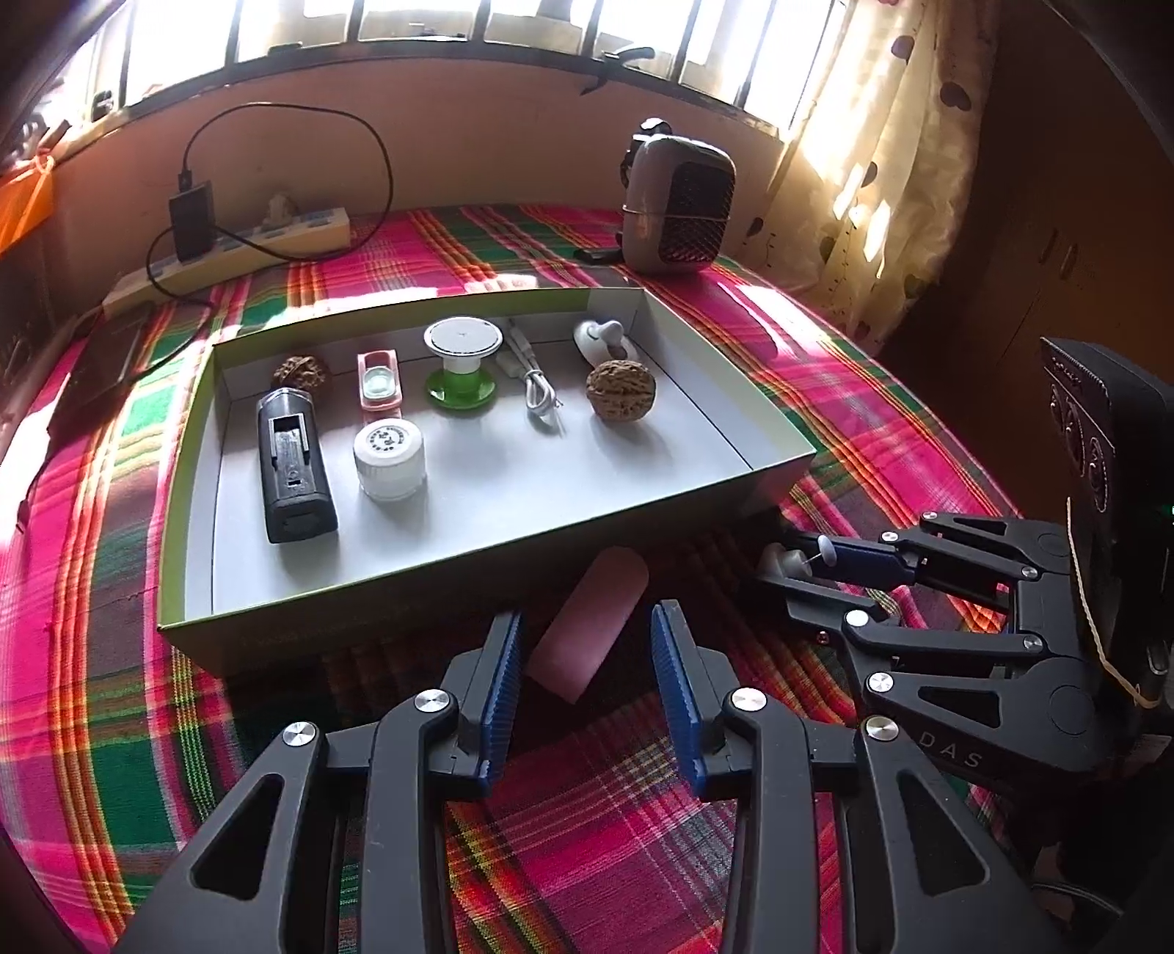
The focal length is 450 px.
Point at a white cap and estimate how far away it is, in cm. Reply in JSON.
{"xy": [389, 448], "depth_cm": 15.1}
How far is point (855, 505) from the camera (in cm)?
21.7
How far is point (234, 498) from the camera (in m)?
0.141
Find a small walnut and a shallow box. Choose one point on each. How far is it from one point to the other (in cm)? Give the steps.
Small walnut: at (621, 389), depth ≈ 19.7 cm
Shallow box: at (519, 501), depth ≈ 17.2 cm
Gap across the image ≈ 6.5 cm
Depth gap = 19.7 - 17.2 = 2.5 cm
Total distance = sqrt(gap across the image^2 + depth gap^2) = sqrt(6.5^2 + 2.5^2) = 7.0 cm
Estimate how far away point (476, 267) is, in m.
0.315
